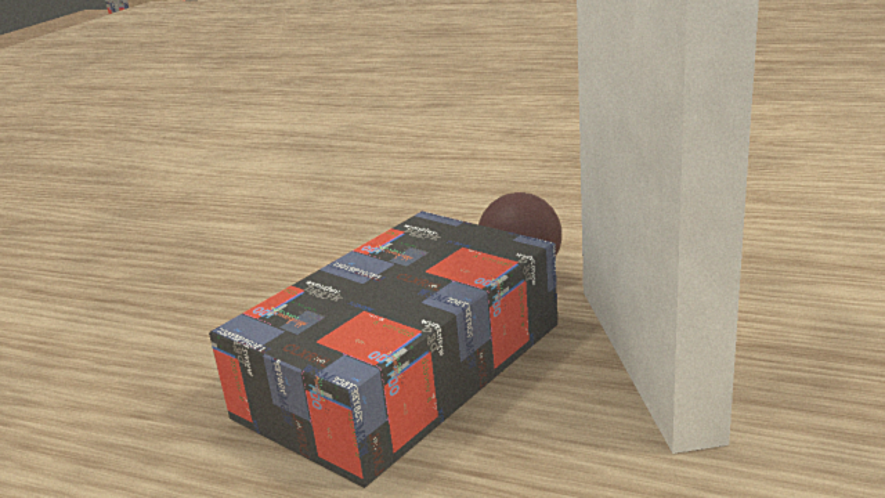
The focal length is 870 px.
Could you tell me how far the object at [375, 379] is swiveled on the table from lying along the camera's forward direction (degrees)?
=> 41
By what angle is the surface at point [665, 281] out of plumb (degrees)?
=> 0
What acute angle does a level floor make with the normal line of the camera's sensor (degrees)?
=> 26
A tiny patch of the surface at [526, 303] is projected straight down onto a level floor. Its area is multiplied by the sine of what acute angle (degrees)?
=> 0
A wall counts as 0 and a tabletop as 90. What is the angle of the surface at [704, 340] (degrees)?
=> 0
